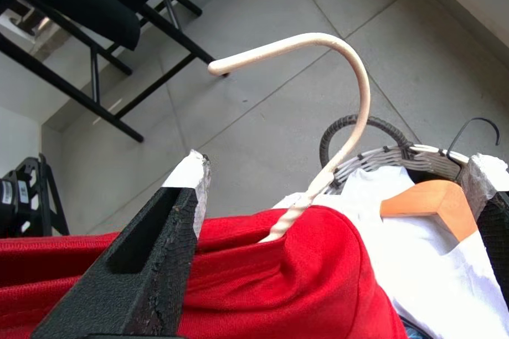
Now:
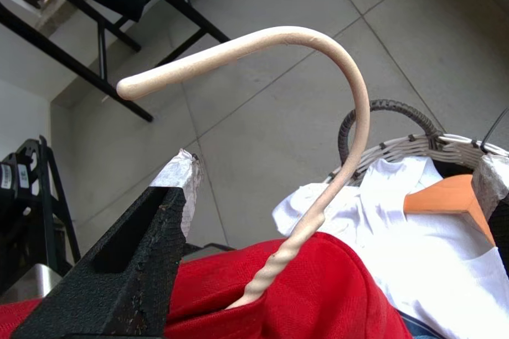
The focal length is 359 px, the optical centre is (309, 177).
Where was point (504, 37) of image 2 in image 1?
[473, 58]
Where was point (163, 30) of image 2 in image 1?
[153, 55]
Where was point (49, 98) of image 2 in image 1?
[40, 121]
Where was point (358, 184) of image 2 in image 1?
[339, 193]
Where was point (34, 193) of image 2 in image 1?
[34, 208]
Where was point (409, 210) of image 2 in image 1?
[385, 214]
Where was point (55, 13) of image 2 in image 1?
[48, 39]
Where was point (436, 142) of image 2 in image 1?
[408, 152]
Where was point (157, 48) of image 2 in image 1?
[148, 72]
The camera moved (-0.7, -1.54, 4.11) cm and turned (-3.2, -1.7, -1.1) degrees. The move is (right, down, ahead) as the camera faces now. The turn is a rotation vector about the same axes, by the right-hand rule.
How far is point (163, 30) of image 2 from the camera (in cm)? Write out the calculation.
In image 1: (153, 55)
Lens distortion: small
Corrected for the turn = (153, 55) rotated by (3.2, 1.7, 1.1) degrees = (165, 31)
Disparity in x = 165 - 163 = 2 px, too small to triangulate
Estimated depth ≈ 142.9 cm
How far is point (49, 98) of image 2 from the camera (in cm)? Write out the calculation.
In image 1: (40, 121)
Lens distortion: small
Corrected for the turn = (40, 121) rotated by (3.2, 1.7, 1.1) degrees = (55, 97)
Disparity in x = 55 - 49 = 6 px, too small to triangulate
Estimated depth ≈ 153.6 cm
